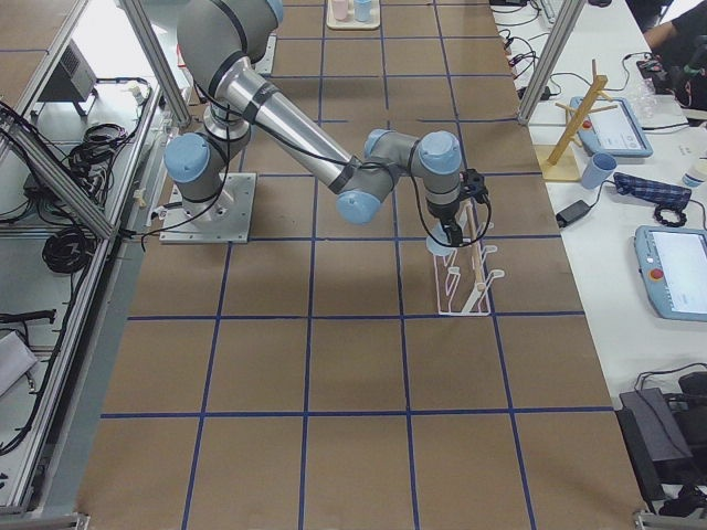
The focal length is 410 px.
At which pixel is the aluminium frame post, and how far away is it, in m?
(558, 39), 1.142 m
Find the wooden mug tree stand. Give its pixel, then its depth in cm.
(561, 161), 140.0 cm
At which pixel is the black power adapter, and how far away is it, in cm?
(571, 213), 128.3 cm
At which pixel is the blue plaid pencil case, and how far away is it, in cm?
(632, 187), 131.4 cm
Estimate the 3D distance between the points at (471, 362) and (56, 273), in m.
1.87
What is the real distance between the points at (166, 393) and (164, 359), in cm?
8.5
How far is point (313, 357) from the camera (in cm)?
100.8
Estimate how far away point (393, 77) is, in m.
1.53
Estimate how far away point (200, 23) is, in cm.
67.1
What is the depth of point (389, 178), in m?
0.78
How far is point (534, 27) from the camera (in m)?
1.82
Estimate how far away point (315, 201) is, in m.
1.25
